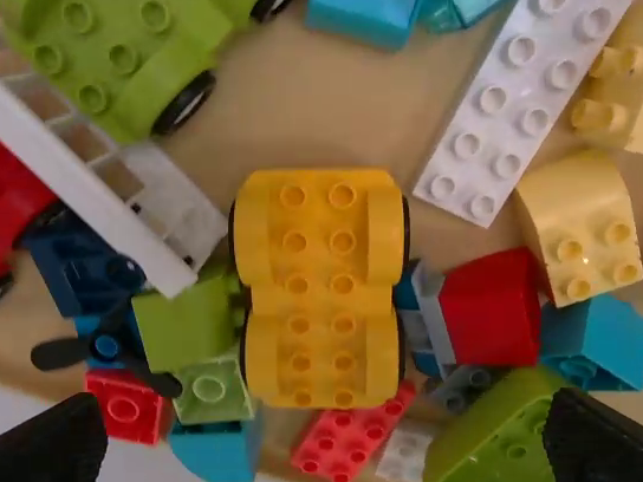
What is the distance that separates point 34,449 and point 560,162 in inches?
6.95

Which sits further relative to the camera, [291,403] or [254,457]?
[254,457]

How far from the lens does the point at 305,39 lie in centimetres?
15.8

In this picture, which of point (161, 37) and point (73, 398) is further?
point (161, 37)

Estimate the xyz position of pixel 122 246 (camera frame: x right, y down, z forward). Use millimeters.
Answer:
(-64, 2, 148)

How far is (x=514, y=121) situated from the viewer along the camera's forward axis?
0.518ft

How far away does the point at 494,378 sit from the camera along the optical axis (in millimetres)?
188

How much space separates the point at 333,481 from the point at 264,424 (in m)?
0.046

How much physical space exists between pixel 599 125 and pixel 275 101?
10.7cm

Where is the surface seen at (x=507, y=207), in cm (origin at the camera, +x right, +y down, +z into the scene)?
(7.2, -1.3, 17.9)

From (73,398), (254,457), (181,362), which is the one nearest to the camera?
(73,398)

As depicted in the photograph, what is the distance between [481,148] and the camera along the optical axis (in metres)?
0.158

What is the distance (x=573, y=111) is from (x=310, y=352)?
0.420 ft

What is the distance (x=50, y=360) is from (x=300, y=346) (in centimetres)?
10.4

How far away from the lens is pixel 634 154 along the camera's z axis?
0.553 feet

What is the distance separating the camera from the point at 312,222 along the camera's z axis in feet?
0.523

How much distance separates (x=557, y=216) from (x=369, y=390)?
0.303ft

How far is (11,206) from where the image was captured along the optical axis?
156mm

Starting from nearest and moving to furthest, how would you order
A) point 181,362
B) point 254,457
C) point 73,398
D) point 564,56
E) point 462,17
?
point 73,398 < point 462,17 < point 564,56 < point 181,362 < point 254,457

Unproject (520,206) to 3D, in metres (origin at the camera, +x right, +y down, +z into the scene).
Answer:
(0.074, -0.013, 0.171)

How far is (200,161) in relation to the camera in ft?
0.577

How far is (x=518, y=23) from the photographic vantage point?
146 millimetres
